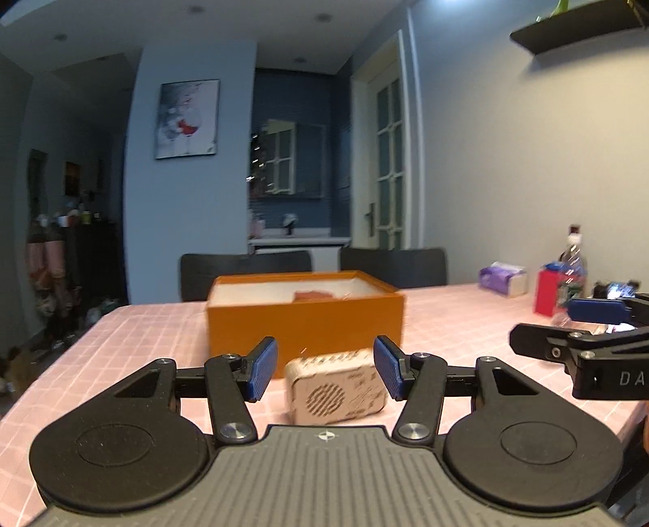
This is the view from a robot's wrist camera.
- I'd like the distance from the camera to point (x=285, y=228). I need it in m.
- 2.590 m
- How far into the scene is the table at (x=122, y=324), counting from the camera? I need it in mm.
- 561 mm
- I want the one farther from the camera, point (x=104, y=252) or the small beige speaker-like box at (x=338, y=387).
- point (x=104, y=252)
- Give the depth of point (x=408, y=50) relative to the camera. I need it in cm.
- 130.9 cm
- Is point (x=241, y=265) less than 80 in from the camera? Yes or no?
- yes
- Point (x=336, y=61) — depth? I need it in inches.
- 85.3 in
